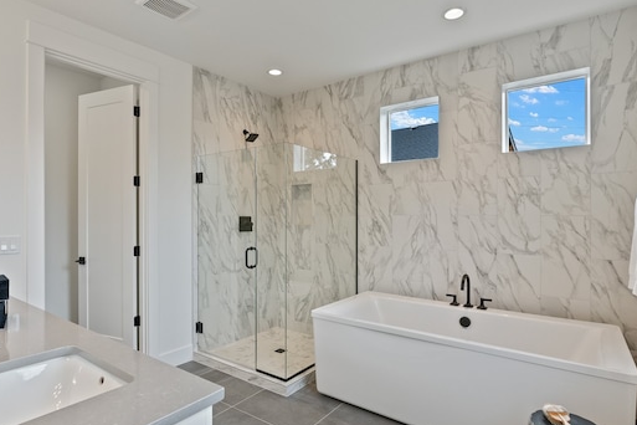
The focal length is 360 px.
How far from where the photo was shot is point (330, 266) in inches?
148

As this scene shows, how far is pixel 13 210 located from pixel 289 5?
2.33 metres

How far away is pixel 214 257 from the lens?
12.2ft

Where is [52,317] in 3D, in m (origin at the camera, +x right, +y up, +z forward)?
(-1.26, -0.50, 1.70)

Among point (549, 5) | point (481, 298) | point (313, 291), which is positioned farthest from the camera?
point (313, 291)

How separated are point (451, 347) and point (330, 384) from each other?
102cm

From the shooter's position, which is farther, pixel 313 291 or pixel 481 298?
pixel 313 291

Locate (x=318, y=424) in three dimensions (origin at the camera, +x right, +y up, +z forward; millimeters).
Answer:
(1, -1441, 2411)

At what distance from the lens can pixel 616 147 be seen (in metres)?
2.54

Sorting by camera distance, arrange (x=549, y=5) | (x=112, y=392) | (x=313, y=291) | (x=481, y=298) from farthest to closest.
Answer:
(x=313, y=291), (x=481, y=298), (x=549, y=5), (x=112, y=392)

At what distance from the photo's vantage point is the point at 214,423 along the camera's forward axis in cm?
241

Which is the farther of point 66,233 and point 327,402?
point 66,233

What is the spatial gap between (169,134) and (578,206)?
3.45 metres

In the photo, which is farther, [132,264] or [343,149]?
[343,149]

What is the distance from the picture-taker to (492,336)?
276cm

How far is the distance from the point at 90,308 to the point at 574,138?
441 cm

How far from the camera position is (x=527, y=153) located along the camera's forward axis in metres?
2.85

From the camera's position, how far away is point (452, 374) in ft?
7.26

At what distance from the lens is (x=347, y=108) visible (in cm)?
389

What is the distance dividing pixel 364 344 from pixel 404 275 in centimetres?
106

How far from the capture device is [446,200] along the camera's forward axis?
10.5ft

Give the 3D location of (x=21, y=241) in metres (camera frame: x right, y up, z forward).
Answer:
(-2.02, -0.20, 2.44)

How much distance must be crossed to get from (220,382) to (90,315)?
1450mm
